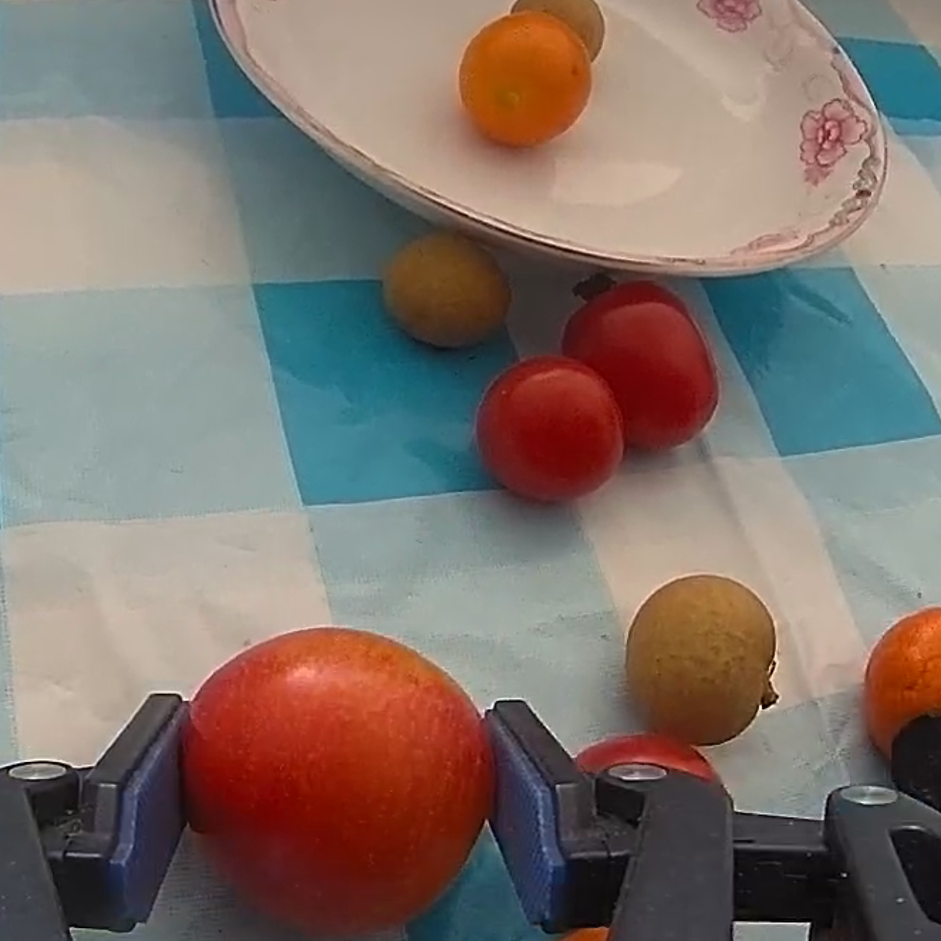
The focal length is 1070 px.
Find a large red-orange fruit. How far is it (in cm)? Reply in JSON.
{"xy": [337, 759], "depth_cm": 12.6}
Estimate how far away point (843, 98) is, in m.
0.263
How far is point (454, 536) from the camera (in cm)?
20.2
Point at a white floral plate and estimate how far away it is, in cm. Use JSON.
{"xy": [724, 144], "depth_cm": 27.4}
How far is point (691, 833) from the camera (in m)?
0.093
